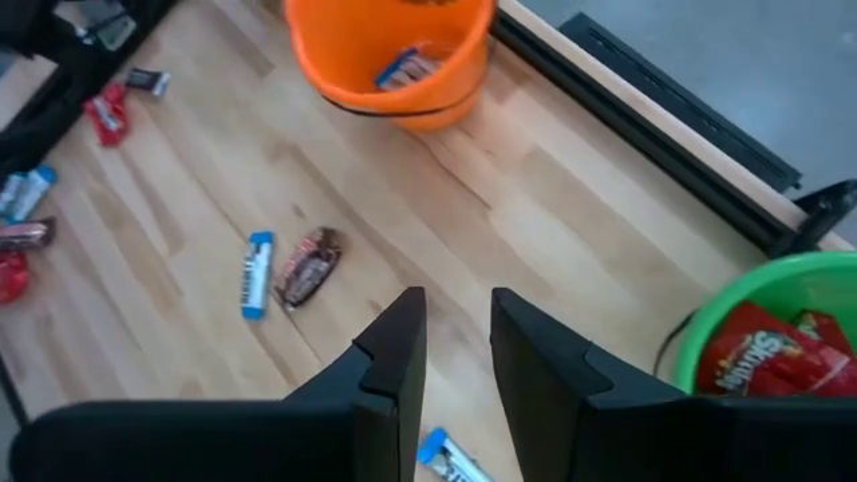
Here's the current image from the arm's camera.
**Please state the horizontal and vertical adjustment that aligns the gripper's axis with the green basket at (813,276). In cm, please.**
21.0 cm right, 5.1 cm down

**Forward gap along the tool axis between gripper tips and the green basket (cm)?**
12.7 cm

